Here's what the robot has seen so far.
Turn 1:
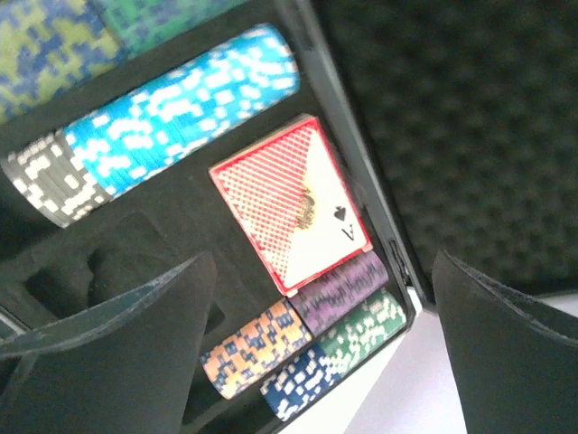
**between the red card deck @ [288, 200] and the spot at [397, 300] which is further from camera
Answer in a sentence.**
I'd go with the spot at [397, 300].

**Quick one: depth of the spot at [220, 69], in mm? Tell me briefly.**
193mm, roughly.

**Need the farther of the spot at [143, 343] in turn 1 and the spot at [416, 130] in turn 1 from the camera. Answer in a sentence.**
I think the spot at [416, 130] in turn 1.

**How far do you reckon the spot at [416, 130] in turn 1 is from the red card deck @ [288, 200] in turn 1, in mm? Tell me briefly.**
97mm

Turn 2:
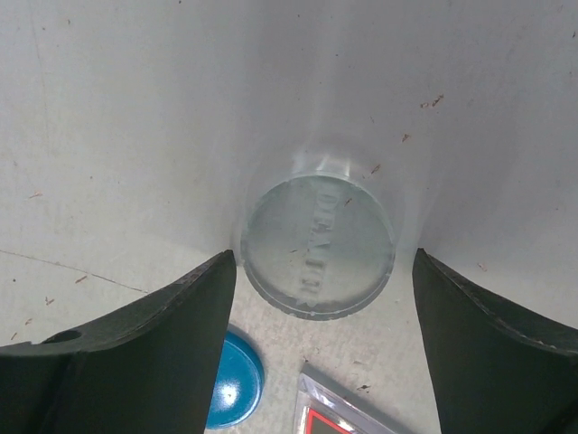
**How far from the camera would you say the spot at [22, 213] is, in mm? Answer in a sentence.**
The spot at [22, 213] sits about 164mm away.

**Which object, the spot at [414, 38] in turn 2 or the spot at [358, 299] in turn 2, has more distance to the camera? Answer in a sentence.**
The spot at [358, 299] in turn 2 lies farther out.

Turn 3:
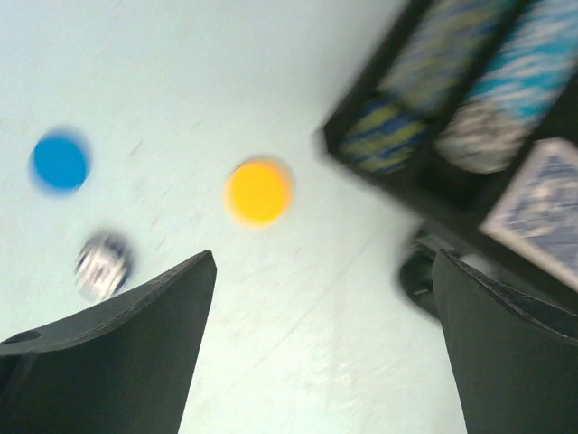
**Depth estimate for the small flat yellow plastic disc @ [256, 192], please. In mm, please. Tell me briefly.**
Maybe 312mm.

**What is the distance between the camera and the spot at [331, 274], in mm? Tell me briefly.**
307mm from the camera.

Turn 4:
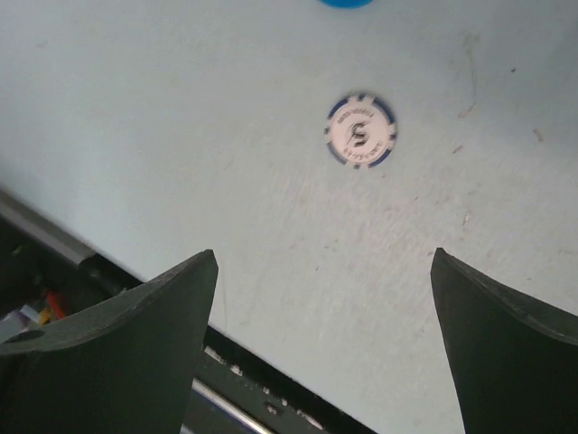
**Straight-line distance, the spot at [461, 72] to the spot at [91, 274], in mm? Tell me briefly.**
Straight line: 341mm.

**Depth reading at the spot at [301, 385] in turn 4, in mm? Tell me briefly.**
About 315mm.

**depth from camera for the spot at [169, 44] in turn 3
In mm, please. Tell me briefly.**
Close to 322mm.

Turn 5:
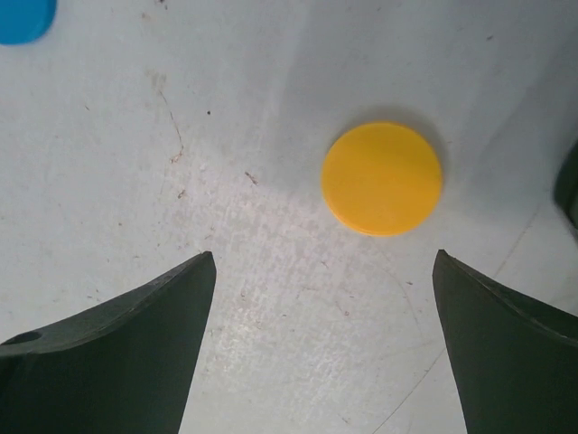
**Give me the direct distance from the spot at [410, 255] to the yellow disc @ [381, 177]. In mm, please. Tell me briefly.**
Looks like 42mm.

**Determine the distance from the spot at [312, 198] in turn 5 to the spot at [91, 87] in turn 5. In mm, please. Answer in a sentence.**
They're about 107mm apart.

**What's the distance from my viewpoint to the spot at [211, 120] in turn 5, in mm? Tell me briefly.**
Roughly 170mm.

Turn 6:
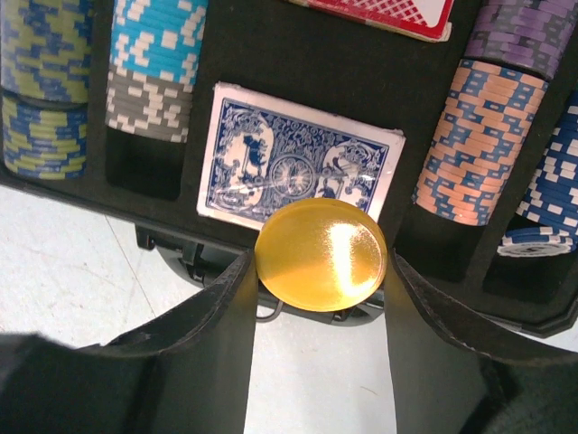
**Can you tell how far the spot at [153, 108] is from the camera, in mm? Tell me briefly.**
181mm.

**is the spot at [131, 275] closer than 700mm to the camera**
Yes

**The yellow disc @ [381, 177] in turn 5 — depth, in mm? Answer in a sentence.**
It's about 159mm away.

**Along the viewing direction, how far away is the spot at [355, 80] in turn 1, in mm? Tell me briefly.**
Depth: 235mm.

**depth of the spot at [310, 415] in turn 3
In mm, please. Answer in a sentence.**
It's roughly 318mm from the lens.

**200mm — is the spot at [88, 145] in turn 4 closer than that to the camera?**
No

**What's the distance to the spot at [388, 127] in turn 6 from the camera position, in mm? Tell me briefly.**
179mm or so.

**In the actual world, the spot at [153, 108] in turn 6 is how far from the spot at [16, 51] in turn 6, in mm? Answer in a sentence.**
My estimate is 63mm.

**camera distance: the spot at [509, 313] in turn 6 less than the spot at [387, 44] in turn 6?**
No

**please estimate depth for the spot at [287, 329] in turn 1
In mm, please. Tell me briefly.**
Around 258mm.

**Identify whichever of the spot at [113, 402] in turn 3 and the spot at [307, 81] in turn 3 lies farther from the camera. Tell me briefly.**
The spot at [307, 81] in turn 3, by depth.

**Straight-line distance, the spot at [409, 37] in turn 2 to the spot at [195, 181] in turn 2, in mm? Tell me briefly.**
Around 91mm.

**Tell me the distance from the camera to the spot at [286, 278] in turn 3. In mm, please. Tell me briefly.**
315mm, roughly.

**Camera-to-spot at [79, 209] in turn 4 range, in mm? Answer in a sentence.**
I'd estimate 352mm.

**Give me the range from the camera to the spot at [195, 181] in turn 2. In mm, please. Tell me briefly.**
Somewhere near 149mm.

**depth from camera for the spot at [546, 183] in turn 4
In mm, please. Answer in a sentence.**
That's 179mm.

